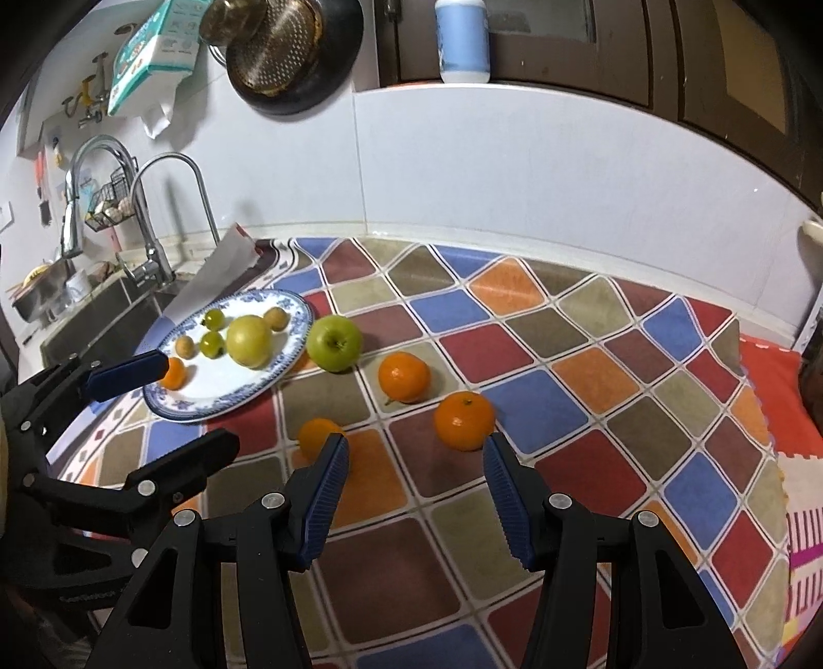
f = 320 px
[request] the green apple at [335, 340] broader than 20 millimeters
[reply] yes
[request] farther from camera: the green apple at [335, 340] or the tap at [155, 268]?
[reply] The tap is the more distant one.
